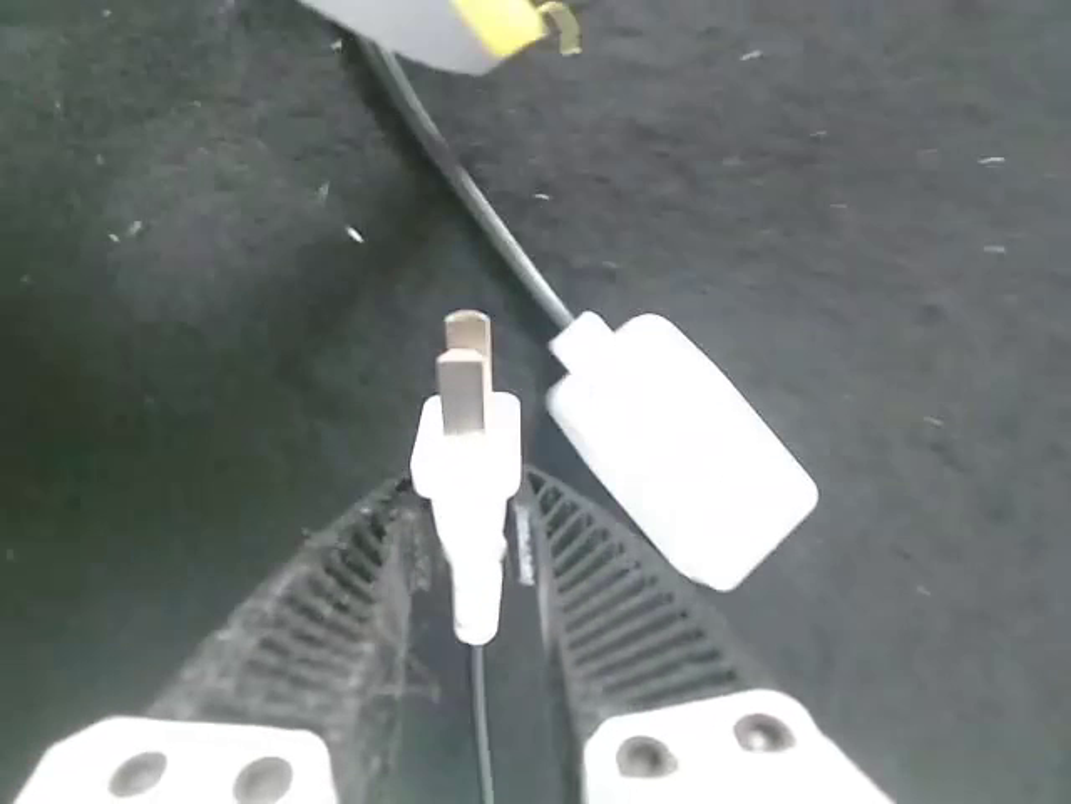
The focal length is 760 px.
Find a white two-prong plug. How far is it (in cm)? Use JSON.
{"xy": [466, 439], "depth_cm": 11.2}
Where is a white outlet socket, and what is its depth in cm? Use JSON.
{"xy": [681, 446], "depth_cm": 14.4}
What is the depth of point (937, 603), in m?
0.176
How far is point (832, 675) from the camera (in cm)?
16.9
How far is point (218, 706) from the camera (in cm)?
7.9
